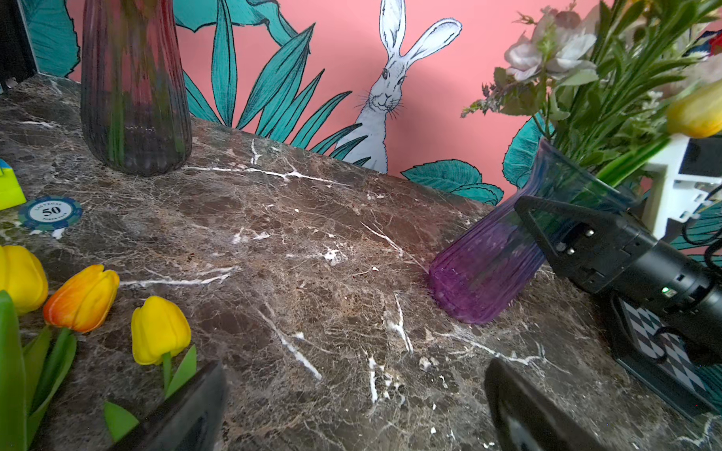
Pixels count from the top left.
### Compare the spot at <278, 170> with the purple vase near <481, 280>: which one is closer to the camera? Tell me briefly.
The purple vase near <481, 280> is closer.

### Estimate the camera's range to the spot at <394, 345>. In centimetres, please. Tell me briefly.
Estimated at 30.0 cm.

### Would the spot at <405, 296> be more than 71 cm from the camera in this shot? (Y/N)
N.

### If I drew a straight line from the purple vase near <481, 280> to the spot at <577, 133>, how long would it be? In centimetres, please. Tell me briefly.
Best guess: 16.8 cm.

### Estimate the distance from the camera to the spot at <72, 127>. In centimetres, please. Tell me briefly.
It's 31.2 cm away.

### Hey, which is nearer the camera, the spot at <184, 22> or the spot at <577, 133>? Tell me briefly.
The spot at <577, 133> is nearer the lens.

